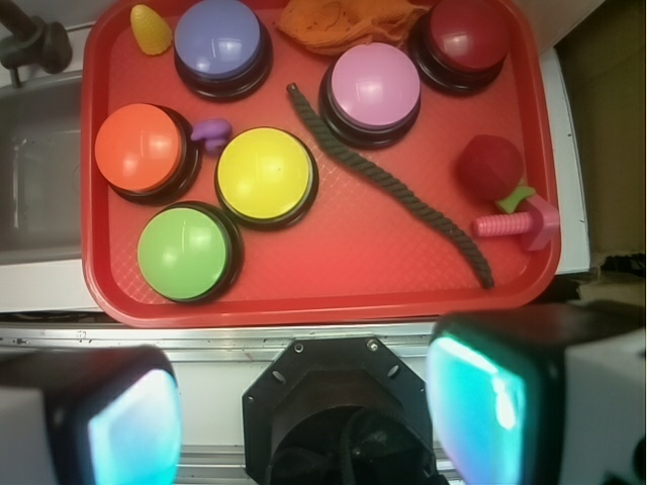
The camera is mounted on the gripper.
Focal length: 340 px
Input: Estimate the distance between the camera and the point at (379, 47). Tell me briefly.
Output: The camera is 25.4 cm from the point at (379, 47).
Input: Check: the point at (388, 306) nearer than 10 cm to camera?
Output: Nope.
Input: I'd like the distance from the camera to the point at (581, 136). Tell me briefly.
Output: Its depth is about 29.0 cm.
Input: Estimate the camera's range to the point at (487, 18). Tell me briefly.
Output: Around 25.2 cm.
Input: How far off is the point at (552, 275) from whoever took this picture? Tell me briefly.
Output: Looks like 27.3 cm.
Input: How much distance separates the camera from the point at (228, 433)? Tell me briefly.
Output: I'd estimate 28.1 cm.
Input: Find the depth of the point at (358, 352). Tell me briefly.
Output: Its depth is about 27.4 cm.
